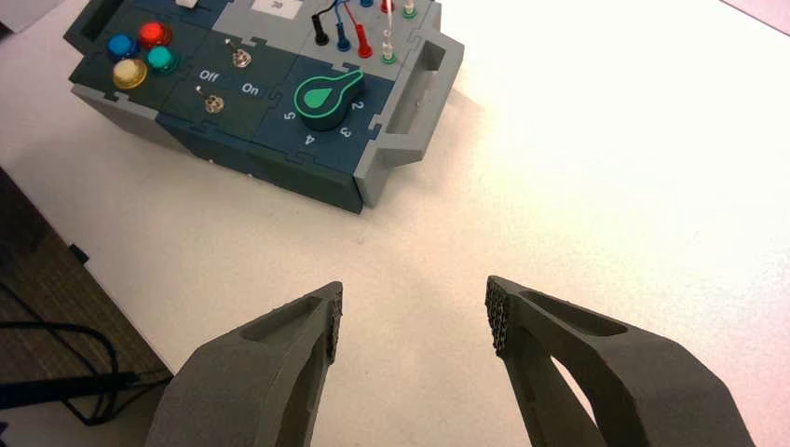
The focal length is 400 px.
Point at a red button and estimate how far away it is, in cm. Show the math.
Location: (155, 32)
Endpoints: (140, 37), (171, 30)
Span in pixels = sqrt((171 - 140)^2 + (37 - 30)^2) = 32 px
Physical span ≈ 2.9 cm
Distance = focal length * physical span / span in pixels = 400 * 2.9 / 32 = 36.2 cm
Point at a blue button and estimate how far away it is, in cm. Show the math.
Location: (122, 46)
Endpoints: (107, 49), (137, 43)
Span in pixels = sqrt((137 - 107)^2 + (49 - 43)^2) = 31 px
Physical span ≈ 2.9 cm
Distance = focal length * physical span / span in pixels = 400 * 2.9 / 31 = 37.4 cm
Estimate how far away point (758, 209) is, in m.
0.383
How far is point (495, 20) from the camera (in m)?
0.473
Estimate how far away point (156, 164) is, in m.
0.449
